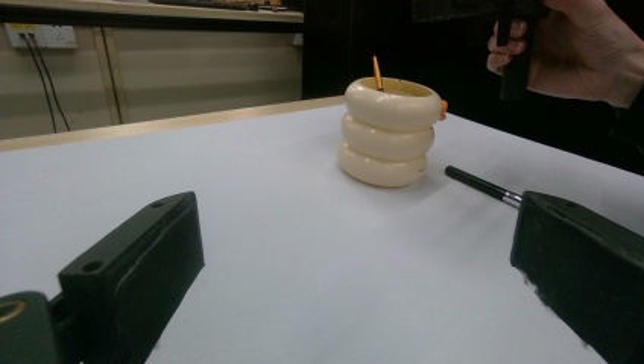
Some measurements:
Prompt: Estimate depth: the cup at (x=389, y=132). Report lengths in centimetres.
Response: Looks like 32.6 centimetres.

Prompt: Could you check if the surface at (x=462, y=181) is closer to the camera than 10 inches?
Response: Nope.

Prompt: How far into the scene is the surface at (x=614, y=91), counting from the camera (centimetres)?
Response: Looks like 30.7 centimetres.

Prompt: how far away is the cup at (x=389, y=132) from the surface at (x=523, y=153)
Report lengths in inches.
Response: Best guess: 11.2 inches.

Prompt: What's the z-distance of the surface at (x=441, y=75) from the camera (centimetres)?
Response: Estimated at 113.2 centimetres.

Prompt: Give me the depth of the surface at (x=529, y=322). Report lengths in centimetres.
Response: About 21.9 centimetres.

